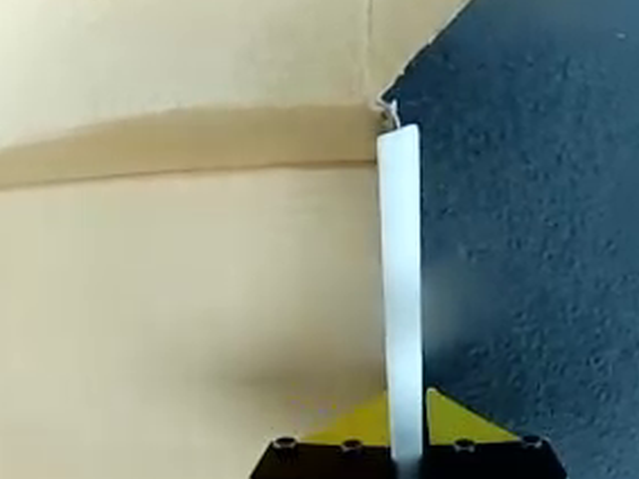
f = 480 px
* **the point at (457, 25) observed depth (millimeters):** 100
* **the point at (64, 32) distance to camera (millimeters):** 124
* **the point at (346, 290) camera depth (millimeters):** 110
